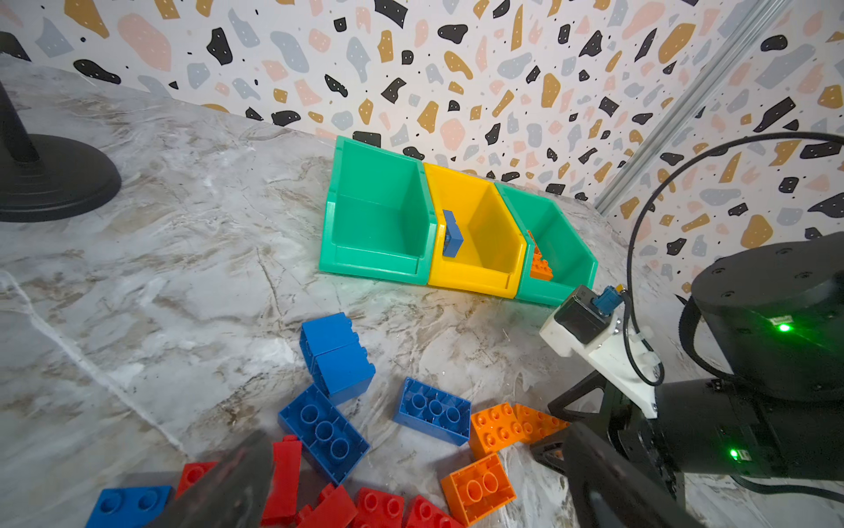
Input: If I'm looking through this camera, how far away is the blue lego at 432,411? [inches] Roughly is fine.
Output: 10 in
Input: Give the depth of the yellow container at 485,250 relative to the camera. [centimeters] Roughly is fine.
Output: 44 cm
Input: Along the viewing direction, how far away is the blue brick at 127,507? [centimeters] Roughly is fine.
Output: 15 cm
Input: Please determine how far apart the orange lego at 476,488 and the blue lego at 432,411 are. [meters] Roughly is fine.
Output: 0.06 m
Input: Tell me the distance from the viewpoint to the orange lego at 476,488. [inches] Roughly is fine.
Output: 9 in
